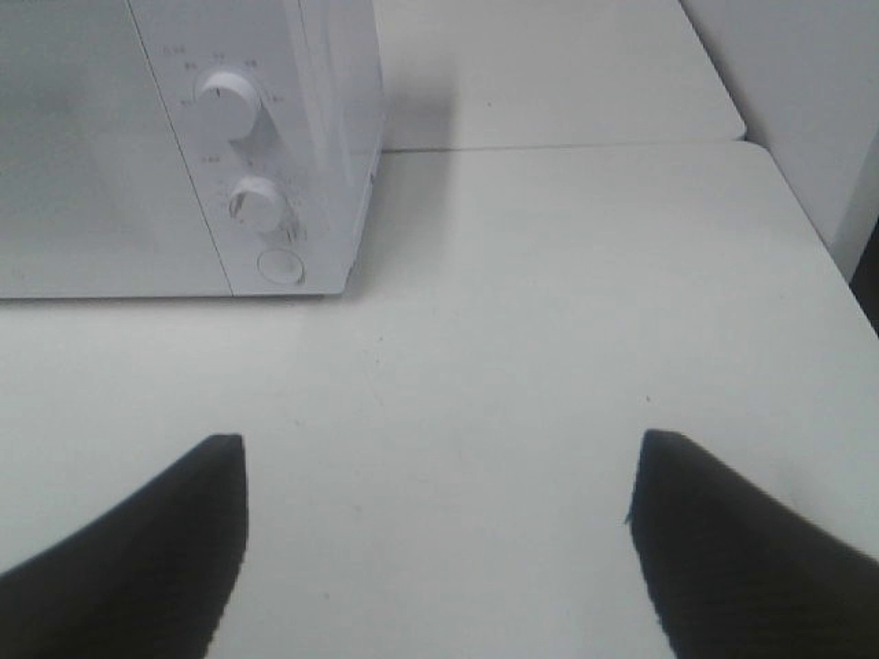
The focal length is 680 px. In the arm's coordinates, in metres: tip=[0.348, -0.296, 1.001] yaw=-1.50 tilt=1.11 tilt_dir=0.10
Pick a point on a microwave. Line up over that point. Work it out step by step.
Microwave: pixel (194, 137)
Spot straight below the gripper: below the picture
Offset right in the picture ≈ -0.166 m
Offset up in the picture ≈ 0.342 m
Picture right, in the arm's axes = (cos(yaw), sin(yaw)) = (cos(-1.50), sin(-1.50)) = (0.071, -0.997)
Picture up, in the arm's axes = (-sin(yaw), cos(yaw)) = (0.997, 0.071)
Move = offset right × picture right + offset up × picture up = -0.166 × (0.071, -0.997) + 0.342 × (0.997, 0.071) = (0.329, 0.190) m
Goal = tip + move = (0.348, -0.296) + (0.329, 0.190) = (0.677, -0.106) m
Distance to move = √(0.329² + 0.190²) = 0.380 m
Already lined up (within 0.02 m)? 0.380 ≥ 0.02, so no
